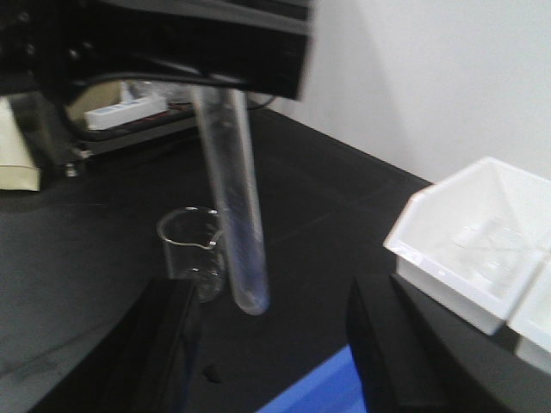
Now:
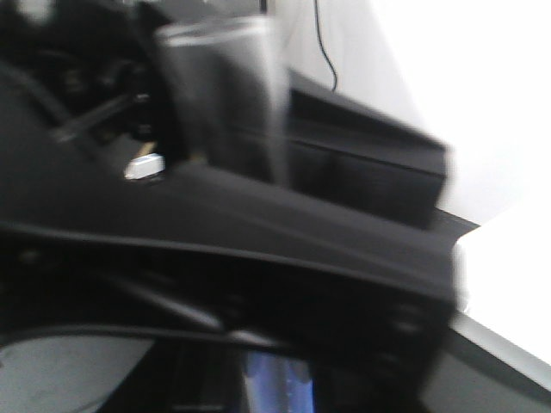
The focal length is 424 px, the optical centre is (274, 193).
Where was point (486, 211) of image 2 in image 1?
[444, 171]
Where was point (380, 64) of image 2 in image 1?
[351, 21]
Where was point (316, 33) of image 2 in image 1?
out of view
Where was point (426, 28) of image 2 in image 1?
out of view
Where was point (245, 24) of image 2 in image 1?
out of view
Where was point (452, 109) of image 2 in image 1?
[418, 70]
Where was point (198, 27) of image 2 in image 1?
out of view
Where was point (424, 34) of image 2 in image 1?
out of view
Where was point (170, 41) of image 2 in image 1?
out of view
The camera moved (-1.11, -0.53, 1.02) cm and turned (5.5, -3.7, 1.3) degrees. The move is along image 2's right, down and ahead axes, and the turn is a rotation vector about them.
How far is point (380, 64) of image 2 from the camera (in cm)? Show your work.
Match in image 1: (351, 21)
Lens distortion: small
Corrected for the turn = (351, 21) rotated by (-5.5, 3.7, -1.3) degrees = (373, 63)
Shift in x = 373 − 380 = -7 px, too small to triangulate
Estimated depth ≈ 85.2 cm
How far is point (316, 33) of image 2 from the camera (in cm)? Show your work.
Match in image 1: out of view, so can't triangulate
Estimated depth ≈ 96.8 cm
